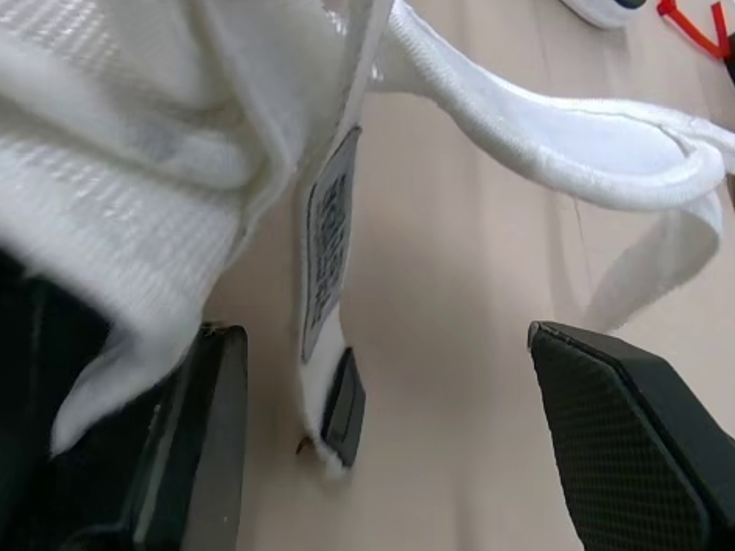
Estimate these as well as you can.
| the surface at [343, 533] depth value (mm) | 122 |
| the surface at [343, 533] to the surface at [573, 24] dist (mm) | 304 |
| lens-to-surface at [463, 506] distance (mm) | 142 |
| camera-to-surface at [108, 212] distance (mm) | 59 |
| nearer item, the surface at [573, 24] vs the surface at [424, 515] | surface at [424, 515] |
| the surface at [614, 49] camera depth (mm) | 360 |
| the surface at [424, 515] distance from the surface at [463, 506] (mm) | 11 |
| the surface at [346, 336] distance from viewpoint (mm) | 139 |
